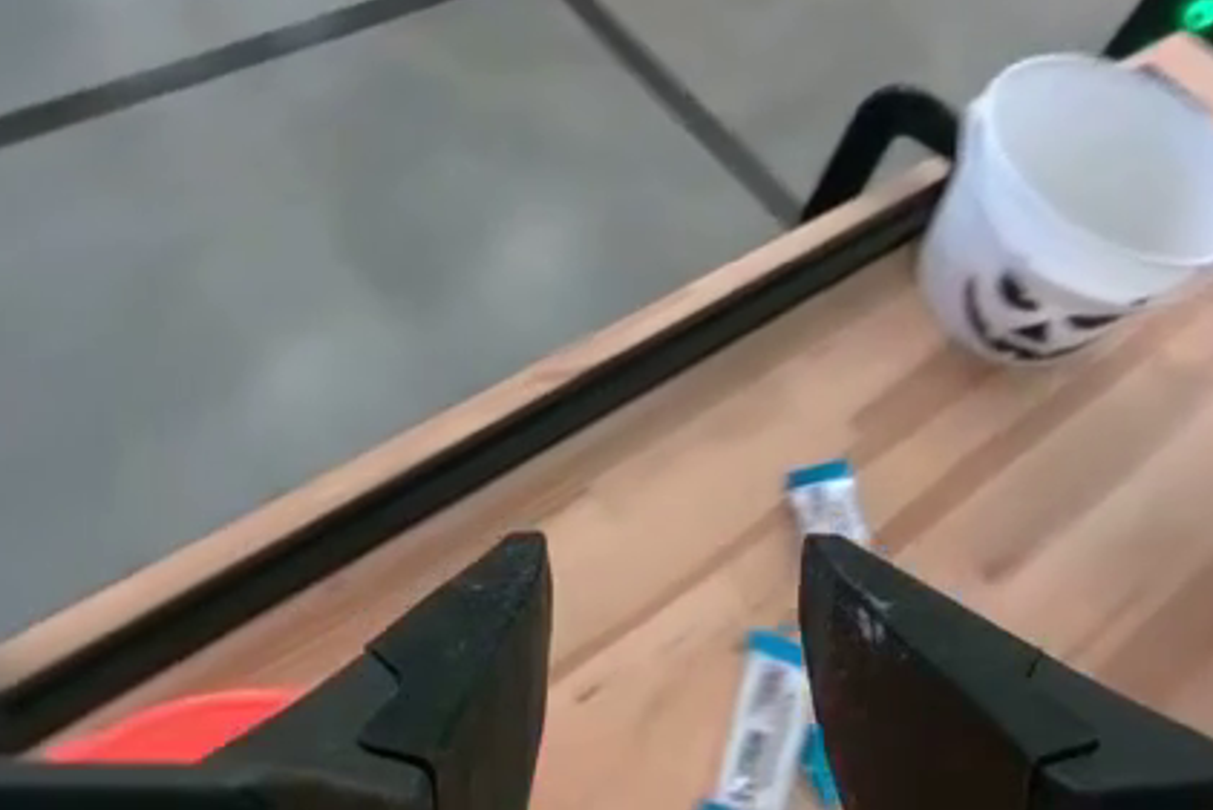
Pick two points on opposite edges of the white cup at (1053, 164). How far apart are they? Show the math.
True span ≈ 14.2 cm
Opposite edges: (1006, 72), (1131, 313)
Apparent span = √((1131 - 1006)² + (313 - 72)²) = 271 px
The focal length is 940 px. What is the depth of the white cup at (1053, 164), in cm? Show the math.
Distance = focal length · true span / apparent span = 940 · 14.2 / 271 = 49.3 cm
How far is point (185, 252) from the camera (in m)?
1.532
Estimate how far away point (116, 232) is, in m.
1.531
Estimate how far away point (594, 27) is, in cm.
198.4
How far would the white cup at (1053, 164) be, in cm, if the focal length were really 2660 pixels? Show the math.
Distance = focal length · true span / apparent span = 2660 · 14.2 / 271 = 139.4 cm
